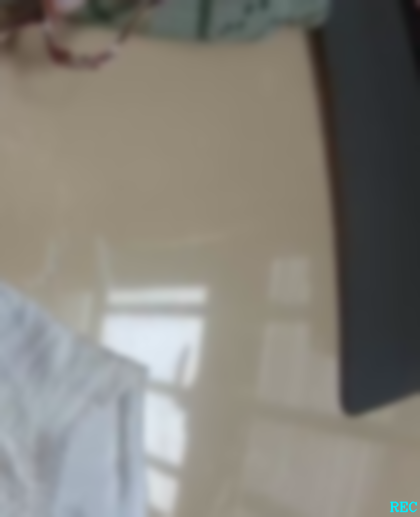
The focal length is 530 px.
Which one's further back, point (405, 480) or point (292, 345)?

Point (405, 480).

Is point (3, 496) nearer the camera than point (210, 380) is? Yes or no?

Yes.

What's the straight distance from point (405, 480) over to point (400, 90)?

24.0 centimetres.

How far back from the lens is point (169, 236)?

20.3 centimetres.

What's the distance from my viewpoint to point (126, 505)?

17.8 centimetres.

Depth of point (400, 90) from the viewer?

31.2 centimetres.

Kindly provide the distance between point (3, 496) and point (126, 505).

4.6 centimetres.

